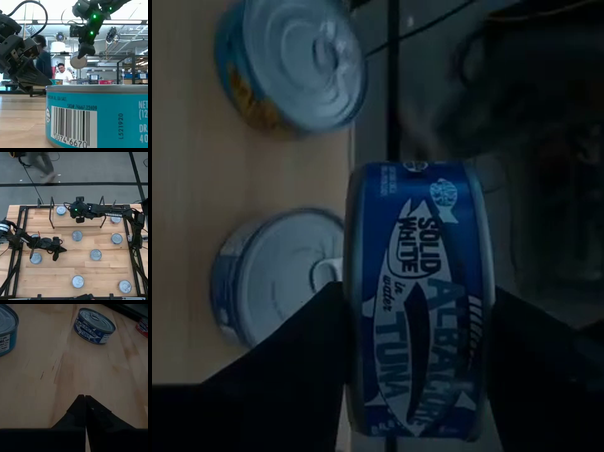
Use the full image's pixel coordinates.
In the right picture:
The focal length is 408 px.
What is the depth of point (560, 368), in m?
0.063
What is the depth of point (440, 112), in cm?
182.5
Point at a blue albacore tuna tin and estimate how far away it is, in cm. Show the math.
Location: (416, 302)
Opposite edges: (350, 302), (493, 304)
Span in pixels = sqrt((493 - 350)**2 + (304 - 302)**2) = 143 px
True span ~ 3.1 cm
Distance from the camera = focal length * true span / span in pixels = 408 * 3.1 / 143 = 8.8 cm
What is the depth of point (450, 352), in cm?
8.7
